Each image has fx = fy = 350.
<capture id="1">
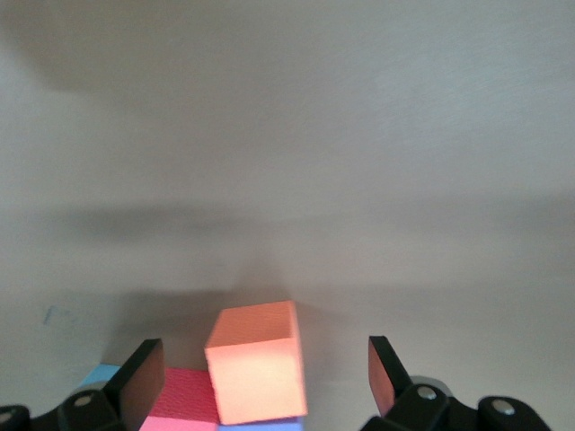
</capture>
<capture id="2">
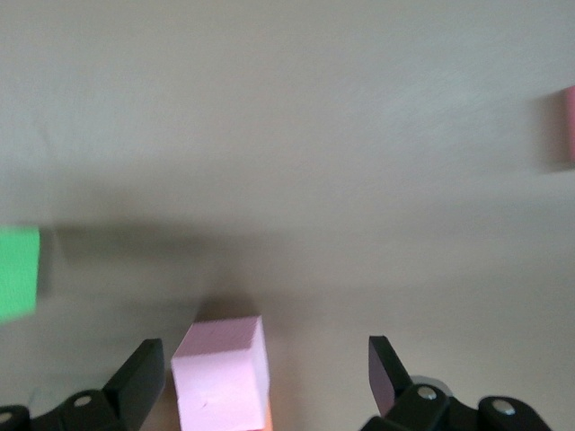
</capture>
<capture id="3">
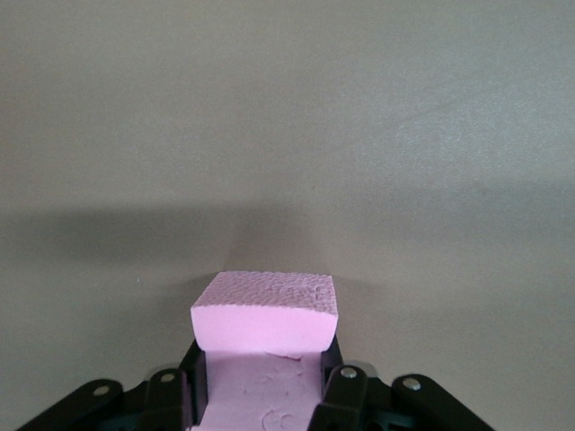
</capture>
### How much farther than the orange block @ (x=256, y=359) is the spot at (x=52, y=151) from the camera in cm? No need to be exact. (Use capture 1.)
4 centimeters.

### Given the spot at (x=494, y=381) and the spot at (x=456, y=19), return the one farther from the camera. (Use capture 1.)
The spot at (x=494, y=381) is further away.

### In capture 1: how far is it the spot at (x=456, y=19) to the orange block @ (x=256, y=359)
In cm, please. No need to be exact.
It comes to 27 centimeters.

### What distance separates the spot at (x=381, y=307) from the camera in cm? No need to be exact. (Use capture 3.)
It's about 19 centimeters away.

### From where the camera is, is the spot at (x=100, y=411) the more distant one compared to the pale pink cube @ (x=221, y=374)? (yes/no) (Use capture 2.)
No.

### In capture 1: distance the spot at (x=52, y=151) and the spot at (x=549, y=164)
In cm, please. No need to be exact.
Straight line: 38 centimeters.

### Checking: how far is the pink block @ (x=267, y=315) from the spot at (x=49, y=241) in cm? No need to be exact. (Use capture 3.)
Looks like 14 centimeters.

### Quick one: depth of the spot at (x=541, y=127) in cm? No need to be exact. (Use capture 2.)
Around 28 centimeters.

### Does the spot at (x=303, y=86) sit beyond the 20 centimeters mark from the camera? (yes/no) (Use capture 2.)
Yes.

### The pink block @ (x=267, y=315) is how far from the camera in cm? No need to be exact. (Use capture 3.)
About 13 centimeters.

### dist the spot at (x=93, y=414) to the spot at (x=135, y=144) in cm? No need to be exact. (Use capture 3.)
Looks like 13 centimeters.

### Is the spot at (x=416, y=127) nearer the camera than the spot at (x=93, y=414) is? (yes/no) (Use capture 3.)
No.

